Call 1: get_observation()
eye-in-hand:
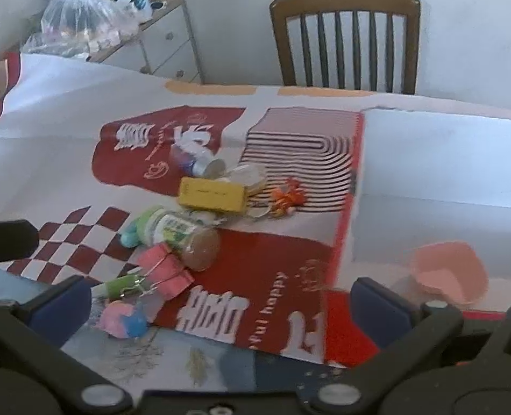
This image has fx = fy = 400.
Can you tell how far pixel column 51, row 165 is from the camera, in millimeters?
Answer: 591 millimetres.
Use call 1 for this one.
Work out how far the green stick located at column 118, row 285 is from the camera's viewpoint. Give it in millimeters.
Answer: 375 millimetres.
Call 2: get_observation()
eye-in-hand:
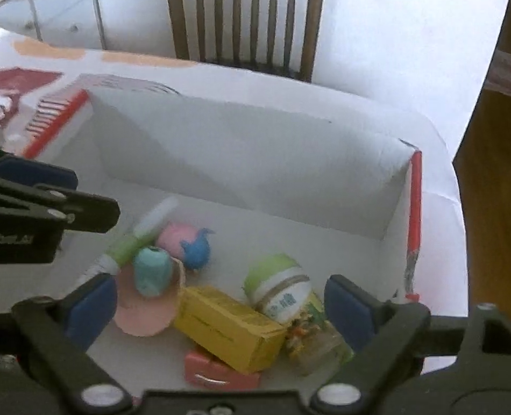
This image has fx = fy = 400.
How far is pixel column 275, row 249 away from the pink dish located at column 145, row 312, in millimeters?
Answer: 120 millimetres.
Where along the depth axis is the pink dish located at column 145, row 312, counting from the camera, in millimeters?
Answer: 282 millimetres.
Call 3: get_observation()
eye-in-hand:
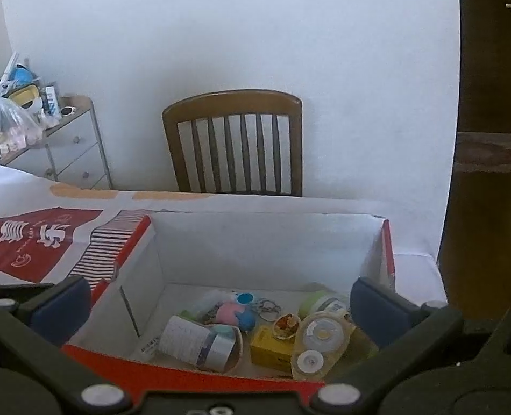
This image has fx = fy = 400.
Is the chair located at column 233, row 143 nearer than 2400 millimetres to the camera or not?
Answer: Yes.
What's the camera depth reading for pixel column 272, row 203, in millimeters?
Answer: 677 millimetres.
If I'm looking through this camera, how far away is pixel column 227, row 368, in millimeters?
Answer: 362 millimetres.
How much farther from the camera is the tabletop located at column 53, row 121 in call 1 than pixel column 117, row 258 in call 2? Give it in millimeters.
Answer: 410 millimetres.
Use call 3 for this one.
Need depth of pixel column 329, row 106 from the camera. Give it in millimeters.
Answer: 1238 millimetres.
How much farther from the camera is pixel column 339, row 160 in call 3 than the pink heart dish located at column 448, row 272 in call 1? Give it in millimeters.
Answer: 985 millimetres.
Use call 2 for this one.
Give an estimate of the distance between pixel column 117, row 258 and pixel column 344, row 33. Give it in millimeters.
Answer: 1019 millimetres.
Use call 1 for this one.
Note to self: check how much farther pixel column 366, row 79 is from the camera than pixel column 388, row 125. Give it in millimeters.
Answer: 852 millimetres.
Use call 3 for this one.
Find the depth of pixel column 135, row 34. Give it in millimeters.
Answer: 1211 millimetres.
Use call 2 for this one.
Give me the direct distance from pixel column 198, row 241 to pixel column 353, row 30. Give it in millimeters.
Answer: 972 millimetres.
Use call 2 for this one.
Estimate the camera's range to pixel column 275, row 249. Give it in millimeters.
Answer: 337 millimetres.
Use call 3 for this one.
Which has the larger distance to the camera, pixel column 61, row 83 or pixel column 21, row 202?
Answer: Pixel column 61, row 83.
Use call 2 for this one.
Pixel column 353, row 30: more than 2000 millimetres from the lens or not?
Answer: No.
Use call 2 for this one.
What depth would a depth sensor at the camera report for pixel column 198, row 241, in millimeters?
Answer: 310 millimetres.
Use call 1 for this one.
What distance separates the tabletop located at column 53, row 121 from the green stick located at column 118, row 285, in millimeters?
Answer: 472 millimetres.
